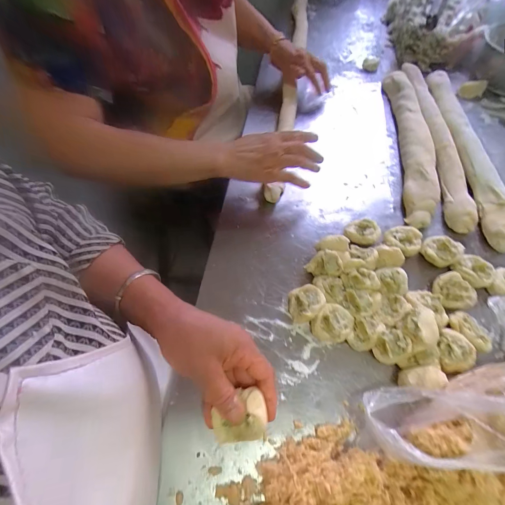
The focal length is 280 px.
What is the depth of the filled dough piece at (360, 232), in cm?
42.2
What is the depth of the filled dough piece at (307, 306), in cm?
37.8
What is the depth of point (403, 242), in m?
0.407
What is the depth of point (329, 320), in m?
0.350
